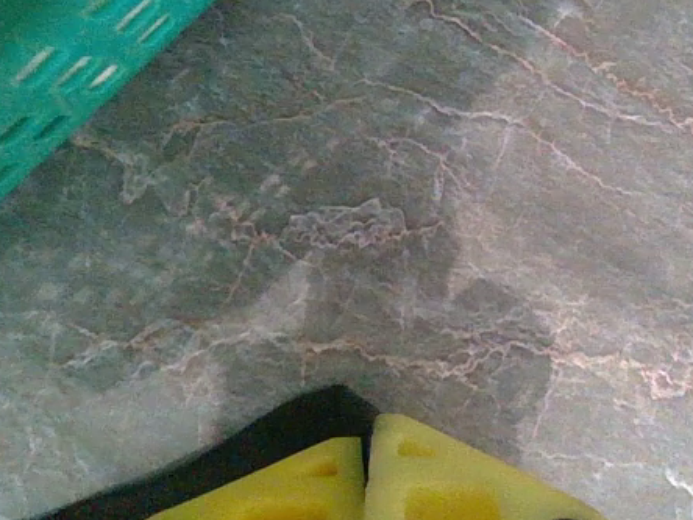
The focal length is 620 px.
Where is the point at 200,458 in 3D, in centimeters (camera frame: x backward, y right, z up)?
(-11.4, -2.6, -3.6)

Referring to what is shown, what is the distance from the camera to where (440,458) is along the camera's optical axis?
8.0 cm

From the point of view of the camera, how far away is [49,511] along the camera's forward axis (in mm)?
115

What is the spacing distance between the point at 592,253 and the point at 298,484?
67mm

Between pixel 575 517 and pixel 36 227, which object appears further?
pixel 36 227

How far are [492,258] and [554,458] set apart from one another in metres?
0.038

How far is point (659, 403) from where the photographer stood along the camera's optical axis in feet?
0.362

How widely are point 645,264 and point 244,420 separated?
0.254ft

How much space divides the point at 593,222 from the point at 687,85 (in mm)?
30

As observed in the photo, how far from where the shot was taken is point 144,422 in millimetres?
114

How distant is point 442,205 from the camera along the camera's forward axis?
109mm

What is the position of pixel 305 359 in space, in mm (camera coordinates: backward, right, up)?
(-112, -7, -18)

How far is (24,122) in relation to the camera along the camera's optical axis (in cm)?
7.7

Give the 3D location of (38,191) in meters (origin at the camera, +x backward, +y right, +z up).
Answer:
(-0.112, -0.056, 0.013)

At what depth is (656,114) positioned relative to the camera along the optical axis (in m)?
0.107

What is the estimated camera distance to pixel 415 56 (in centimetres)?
10.8

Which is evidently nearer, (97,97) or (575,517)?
(575,517)

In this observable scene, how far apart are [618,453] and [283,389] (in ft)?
0.202

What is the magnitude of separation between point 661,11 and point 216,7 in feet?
0.262

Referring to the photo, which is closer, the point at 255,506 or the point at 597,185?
the point at 255,506

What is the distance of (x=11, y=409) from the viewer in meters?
0.115
